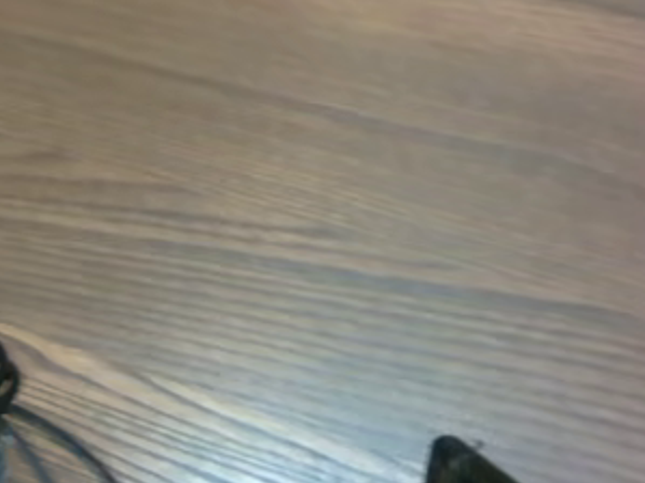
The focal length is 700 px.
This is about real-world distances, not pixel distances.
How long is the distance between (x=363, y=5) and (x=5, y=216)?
12.01 inches

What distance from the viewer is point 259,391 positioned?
379 millimetres

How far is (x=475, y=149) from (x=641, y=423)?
186mm

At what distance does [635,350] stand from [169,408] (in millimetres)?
260

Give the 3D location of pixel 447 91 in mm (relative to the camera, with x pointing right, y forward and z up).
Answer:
(85, 500, 104)

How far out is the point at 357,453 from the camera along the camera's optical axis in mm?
371

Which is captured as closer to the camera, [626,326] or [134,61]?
[626,326]

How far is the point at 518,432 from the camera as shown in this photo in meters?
0.388

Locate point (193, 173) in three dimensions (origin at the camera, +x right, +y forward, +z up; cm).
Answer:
(-8.3, 44.1, 4.4)

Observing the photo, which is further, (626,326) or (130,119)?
(130,119)

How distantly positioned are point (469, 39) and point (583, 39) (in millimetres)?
84

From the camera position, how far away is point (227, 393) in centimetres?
37.6

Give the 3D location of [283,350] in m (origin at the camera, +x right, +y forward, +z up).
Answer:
(-0.023, 0.392, -0.060)

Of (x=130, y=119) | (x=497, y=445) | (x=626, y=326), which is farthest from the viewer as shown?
(x=130, y=119)

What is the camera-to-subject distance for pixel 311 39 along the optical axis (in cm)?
50.9

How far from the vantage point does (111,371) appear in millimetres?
372

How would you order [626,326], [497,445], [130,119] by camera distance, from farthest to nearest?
[130,119], [626,326], [497,445]

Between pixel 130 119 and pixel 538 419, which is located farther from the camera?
pixel 130 119

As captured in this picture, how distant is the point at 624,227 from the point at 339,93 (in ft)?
0.646

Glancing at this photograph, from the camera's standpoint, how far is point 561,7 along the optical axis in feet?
1.822

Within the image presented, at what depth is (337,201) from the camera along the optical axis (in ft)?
1.457

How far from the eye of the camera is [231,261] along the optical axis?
1.358 ft

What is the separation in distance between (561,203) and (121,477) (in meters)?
0.310
